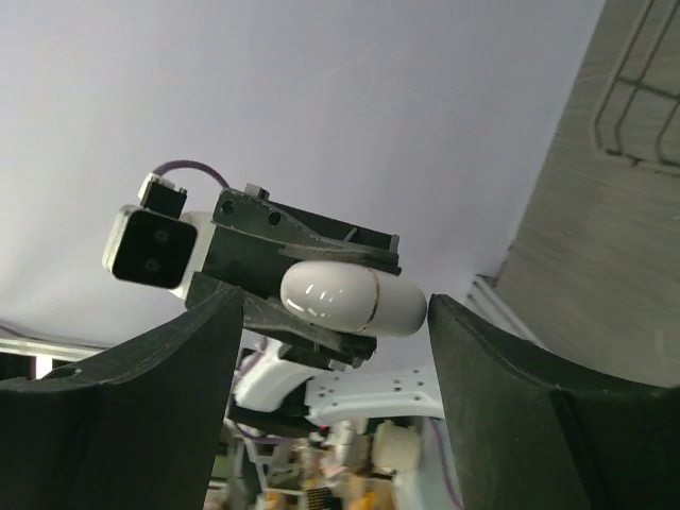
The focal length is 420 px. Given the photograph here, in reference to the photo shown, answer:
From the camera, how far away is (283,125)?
0.682 m

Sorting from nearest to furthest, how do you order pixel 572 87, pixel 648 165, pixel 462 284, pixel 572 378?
pixel 572 378 < pixel 648 165 < pixel 572 87 < pixel 462 284

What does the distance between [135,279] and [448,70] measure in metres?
0.606

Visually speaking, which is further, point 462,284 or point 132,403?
point 462,284

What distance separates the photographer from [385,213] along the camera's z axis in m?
0.747

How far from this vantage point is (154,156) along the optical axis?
2.248ft

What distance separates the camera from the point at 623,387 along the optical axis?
66mm

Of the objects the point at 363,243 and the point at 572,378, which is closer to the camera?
the point at 572,378

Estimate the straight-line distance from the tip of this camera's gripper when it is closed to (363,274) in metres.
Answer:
0.019

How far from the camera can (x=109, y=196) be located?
703 mm

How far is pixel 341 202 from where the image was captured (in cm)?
73.4

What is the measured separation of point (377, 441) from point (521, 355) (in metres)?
0.874

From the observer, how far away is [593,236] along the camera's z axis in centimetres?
52.4

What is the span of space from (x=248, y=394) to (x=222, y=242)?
318 millimetres

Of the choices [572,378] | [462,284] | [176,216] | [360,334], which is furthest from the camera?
[462,284]

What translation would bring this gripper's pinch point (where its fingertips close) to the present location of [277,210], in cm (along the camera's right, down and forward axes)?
(-3.0, -4.0, 6.3)

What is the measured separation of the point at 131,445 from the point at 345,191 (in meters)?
0.672

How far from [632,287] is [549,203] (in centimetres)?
20.7

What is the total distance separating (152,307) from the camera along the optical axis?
30.85 inches

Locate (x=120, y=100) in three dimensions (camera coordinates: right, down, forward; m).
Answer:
(-0.348, -0.243, 0.649)

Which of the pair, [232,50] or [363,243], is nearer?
[363,243]

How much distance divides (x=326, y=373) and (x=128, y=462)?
0.505 metres

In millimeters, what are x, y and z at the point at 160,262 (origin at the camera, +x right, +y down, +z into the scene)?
(-106, 5, 243)

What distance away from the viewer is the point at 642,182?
1.529 ft

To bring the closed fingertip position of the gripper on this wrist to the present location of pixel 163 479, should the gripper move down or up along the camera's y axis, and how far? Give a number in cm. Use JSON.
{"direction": "down", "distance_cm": 2.9}

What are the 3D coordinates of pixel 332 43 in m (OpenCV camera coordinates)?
(-0.015, -0.329, 0.644)

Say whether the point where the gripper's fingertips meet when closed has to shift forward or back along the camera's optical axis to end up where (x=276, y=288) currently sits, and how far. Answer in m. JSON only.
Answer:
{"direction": "forward", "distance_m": 0.080}
